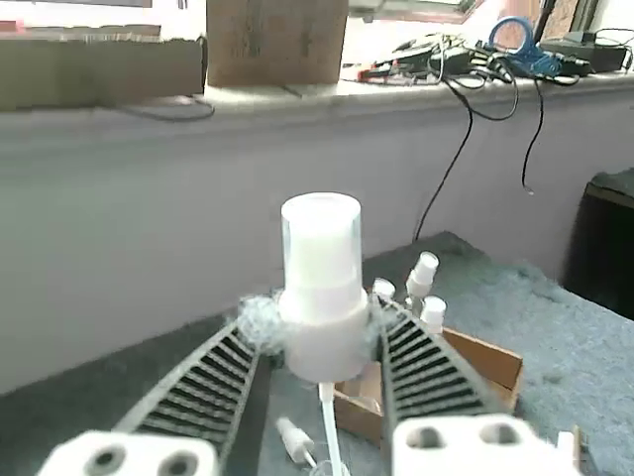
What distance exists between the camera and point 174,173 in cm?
48.6

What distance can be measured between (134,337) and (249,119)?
292mm

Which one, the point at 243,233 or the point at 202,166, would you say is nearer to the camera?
the point at 202,166

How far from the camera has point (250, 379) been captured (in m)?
0.099

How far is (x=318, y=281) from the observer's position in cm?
10.9

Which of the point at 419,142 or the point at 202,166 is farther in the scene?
the point at 419,142

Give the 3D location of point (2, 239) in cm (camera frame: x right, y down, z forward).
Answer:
(-29.2, 0.1, 41.5)

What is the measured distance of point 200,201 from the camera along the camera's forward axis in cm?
51.8

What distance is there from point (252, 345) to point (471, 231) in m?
0.851

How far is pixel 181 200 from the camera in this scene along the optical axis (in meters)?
0.504

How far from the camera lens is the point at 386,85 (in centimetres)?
60.1

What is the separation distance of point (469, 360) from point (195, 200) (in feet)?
1.187

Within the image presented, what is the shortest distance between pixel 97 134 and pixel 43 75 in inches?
2.93

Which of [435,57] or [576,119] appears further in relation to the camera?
[576,119]

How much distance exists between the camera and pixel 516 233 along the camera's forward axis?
1013 mm

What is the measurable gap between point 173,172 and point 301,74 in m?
0.206

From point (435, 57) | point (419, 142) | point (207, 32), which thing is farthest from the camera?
point (419, 142)

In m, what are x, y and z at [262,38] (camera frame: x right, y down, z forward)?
(-0.064, -0.229, 0.515)

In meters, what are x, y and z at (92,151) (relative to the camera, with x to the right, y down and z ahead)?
(-0.215, -0.083, 0.429)

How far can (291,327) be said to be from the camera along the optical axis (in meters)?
0.113

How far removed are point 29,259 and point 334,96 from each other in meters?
0.371

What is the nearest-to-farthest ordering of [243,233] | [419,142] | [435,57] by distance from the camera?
[243,233]
[435,57]
[419,142]

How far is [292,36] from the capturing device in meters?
0.534
